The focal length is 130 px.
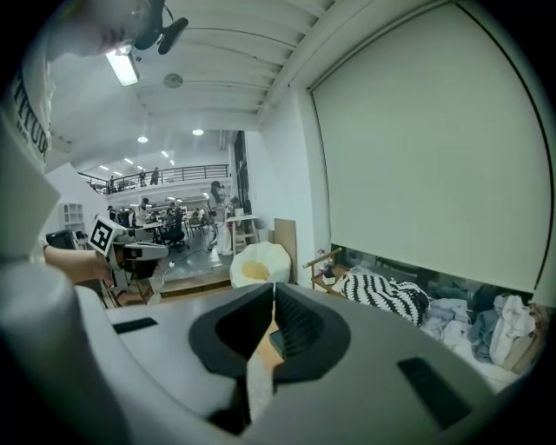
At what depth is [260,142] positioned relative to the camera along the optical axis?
2.384 m

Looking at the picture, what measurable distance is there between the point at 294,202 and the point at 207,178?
195.54 inches

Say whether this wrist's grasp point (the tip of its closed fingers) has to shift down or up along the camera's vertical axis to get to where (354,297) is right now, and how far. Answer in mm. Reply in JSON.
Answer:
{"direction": "down", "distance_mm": 359}

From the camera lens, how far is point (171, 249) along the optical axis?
310.7 cm

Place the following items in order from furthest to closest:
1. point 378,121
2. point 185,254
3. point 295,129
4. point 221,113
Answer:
point 185,254
point 221,113
point 295,129
point 378,121

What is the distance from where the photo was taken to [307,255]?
4.877 feet

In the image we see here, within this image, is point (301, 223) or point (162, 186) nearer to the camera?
point (301, 223)

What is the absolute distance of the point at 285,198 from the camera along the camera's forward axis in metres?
1.807

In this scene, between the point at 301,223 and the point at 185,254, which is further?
the point at 185,254

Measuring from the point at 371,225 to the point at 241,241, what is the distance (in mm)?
2503

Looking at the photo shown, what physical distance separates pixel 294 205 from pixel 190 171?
5342mm

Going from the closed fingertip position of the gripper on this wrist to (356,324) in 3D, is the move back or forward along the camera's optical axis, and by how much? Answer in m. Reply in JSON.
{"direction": "back", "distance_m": 0.059}

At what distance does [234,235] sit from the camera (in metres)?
2.342

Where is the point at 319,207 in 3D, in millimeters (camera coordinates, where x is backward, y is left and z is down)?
(-1334, -463, -133)

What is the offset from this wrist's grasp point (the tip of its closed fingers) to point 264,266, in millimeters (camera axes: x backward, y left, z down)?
(-1801, 153, 647)

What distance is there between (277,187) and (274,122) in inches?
39.68

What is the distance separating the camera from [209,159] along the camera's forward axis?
5083mm

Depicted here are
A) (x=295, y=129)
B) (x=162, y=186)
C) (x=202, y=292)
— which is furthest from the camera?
(x=162, y=186)

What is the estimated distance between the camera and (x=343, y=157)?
3.560 ft

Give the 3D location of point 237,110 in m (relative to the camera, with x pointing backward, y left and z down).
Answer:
(-1.922, 0.678, -1.975)

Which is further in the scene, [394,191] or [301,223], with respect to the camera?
[301,223]

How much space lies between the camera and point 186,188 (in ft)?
15.812

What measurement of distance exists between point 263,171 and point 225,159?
3.912 meters

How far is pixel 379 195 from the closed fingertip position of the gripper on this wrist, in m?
1.128

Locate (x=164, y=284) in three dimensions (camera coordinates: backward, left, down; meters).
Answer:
(-1.619, 1.786, 1.047)

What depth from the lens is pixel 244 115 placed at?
200.4 cm

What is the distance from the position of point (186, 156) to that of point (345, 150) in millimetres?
6150
